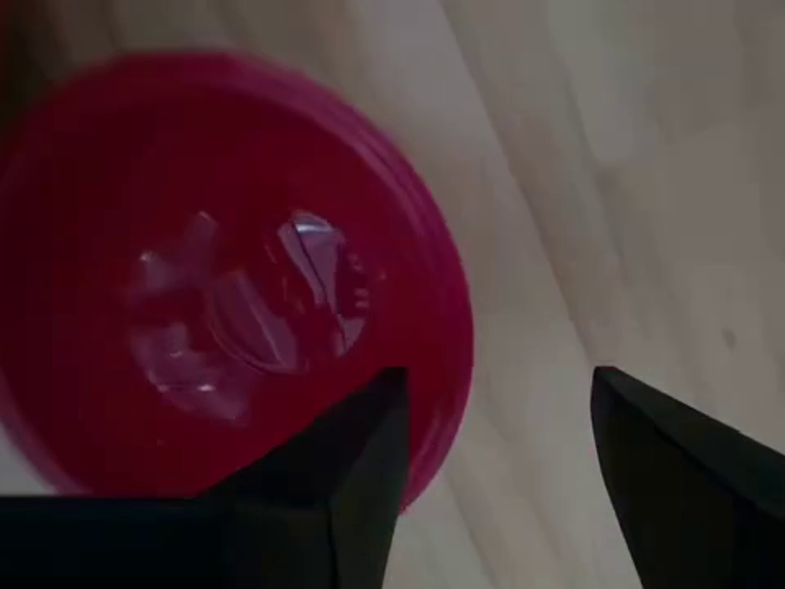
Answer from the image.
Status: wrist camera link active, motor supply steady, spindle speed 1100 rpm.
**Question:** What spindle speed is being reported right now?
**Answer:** 1100 rpm

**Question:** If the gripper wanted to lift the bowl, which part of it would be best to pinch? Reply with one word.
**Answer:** Rim

**Question:** What's the spacing between the jaw tips and the small magenta bowl @ 218,270?
**Answer:** It's 0.091 m.

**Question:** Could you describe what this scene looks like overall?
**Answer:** A round, glossy container sits on a pale wooden surface, seen from above in dim light. Two dark gripper fingers reach in from the bottom of the view, one of them overlapping the container's edge.

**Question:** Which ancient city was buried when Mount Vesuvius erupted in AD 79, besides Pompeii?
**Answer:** Herculaneum

